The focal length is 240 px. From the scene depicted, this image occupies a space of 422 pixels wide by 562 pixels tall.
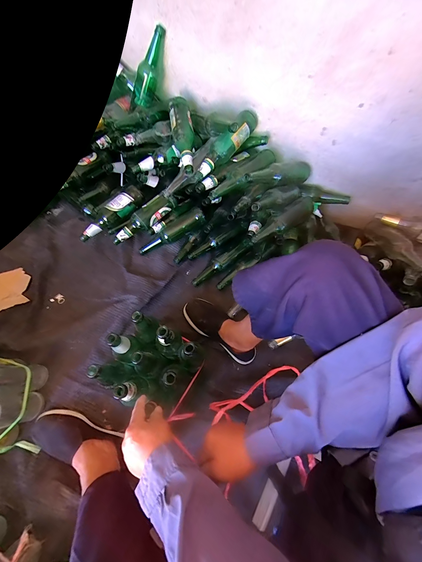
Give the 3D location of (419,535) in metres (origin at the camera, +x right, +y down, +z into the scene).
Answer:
(0.177, 0.216, 0.203)

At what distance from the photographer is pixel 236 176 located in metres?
0.717

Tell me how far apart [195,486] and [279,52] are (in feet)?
2.993

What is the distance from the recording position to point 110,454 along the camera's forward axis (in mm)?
564

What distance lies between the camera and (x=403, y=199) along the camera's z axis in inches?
28.76

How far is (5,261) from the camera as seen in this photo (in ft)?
2.769

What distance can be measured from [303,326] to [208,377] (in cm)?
43.7

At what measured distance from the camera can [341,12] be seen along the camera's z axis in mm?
476

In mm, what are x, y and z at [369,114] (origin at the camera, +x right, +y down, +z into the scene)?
(409, -429, 617)

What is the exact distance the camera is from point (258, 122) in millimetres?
759

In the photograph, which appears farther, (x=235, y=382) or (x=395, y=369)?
(x=235, y=382)

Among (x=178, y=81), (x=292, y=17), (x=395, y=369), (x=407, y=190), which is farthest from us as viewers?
(x=178, y=81)

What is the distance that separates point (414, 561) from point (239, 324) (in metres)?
0.487

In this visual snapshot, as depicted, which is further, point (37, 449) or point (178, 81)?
point (178, 81)

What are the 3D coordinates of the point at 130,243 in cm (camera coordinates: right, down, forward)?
(-29.7, -14.1, 88.8)

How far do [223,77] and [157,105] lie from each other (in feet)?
0.964

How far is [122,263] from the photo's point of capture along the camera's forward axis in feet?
2.673

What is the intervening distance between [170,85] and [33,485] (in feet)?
3.926

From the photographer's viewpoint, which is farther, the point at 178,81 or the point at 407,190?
the point at 178,81

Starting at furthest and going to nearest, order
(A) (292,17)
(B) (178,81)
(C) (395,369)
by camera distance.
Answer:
1. (B) (178,81)
2. (A) (292,17)
3. (C) (395,369)

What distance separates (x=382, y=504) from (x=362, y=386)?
0.383 feet

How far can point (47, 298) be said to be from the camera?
30.88 inches

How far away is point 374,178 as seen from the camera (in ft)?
2.379
